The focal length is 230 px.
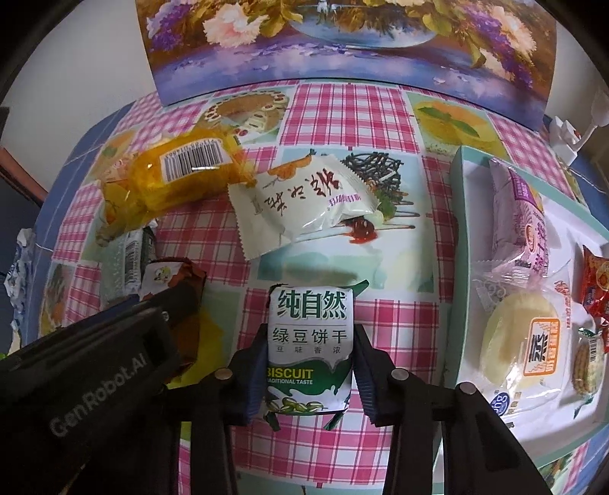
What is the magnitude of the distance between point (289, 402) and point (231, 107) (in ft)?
0.944

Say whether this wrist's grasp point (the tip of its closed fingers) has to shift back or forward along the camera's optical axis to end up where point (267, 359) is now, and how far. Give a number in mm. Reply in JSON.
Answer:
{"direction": "back", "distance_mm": 30}

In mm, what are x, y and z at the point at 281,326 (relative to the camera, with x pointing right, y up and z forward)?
(-13, -27, 104)

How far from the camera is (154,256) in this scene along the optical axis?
14.3cm

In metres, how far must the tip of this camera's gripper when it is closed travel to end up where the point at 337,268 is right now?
0.042

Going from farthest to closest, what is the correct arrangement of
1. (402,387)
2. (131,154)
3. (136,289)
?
(131,154)
(136,289)
(402,387)

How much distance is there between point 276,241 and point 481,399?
13.0 cm

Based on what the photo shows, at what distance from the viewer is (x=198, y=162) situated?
5.34 inches

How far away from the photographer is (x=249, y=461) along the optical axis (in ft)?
0.352

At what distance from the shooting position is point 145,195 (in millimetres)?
132

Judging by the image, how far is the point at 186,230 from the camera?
166mm

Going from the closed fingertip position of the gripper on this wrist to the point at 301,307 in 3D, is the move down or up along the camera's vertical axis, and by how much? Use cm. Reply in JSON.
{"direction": "up", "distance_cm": 1.8}

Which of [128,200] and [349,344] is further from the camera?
[128,200]

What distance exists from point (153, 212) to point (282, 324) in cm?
13.9

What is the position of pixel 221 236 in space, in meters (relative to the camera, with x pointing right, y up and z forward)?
(-0.062, 0.023, 0.159)

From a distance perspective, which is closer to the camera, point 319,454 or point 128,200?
point 319,454

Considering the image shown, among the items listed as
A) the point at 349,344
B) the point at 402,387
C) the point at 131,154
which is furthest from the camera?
the point at 131,154

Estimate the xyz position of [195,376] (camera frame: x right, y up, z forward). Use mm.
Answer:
(-74, -71, 129)

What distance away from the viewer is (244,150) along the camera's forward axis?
0.186m

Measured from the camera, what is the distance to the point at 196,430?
49 mm

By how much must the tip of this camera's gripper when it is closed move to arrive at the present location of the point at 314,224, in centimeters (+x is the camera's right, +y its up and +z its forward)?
(0.2, 6.2, 0.6)

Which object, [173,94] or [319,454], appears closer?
[319,454]

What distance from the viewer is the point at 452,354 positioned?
103 mm

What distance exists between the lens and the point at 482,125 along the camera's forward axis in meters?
0.175

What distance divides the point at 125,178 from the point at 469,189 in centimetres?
30.3

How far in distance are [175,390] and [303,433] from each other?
82 mm

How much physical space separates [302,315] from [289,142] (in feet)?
0.496
